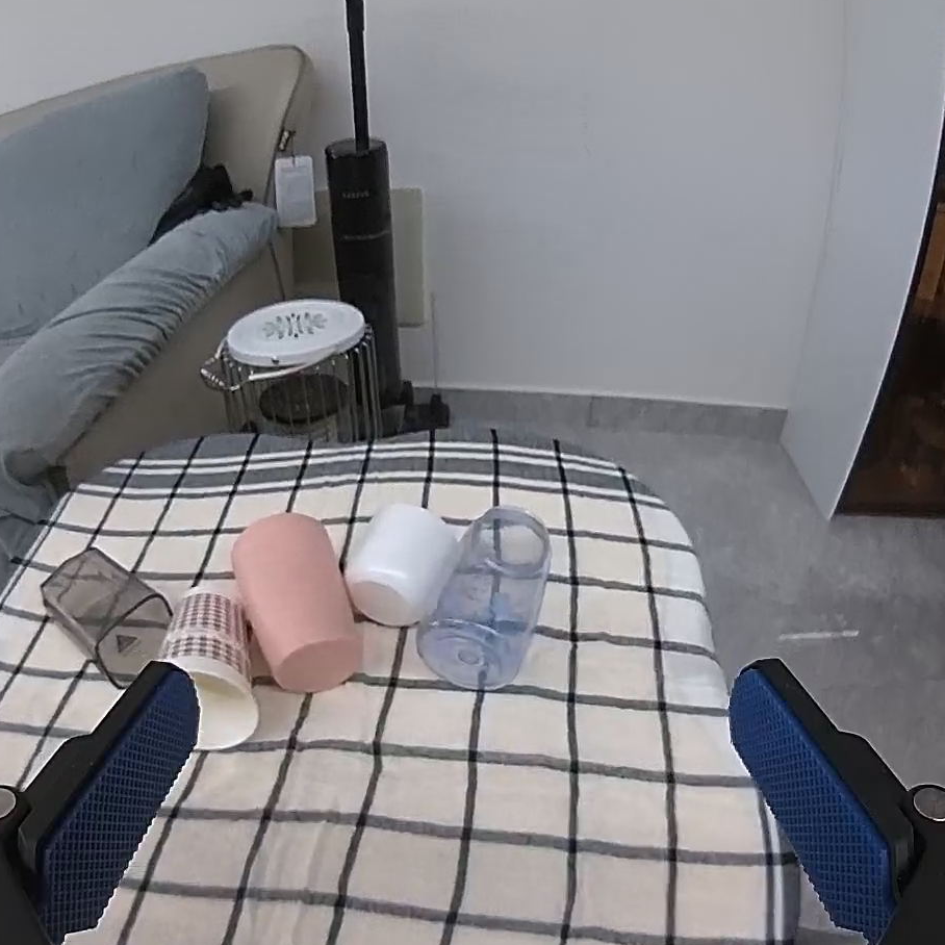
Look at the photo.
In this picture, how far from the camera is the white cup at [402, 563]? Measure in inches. 16.2
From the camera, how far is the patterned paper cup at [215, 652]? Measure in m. 0.344
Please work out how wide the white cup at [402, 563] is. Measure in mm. 64
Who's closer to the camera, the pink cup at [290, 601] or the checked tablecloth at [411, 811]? checked tablecloth
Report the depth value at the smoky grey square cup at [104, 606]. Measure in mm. 371
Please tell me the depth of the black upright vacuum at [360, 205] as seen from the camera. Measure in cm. 101.2
